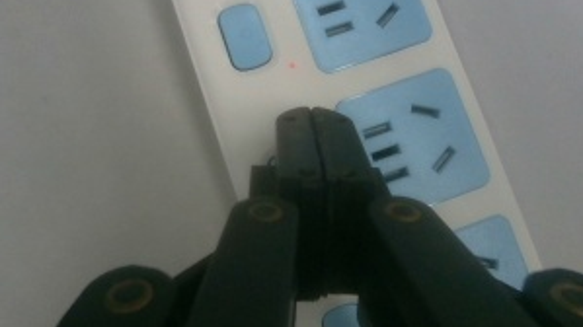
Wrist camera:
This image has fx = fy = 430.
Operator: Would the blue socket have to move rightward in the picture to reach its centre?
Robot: No.
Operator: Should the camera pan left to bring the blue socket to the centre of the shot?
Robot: No.
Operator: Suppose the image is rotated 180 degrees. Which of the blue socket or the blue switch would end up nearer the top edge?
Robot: The blue socket.
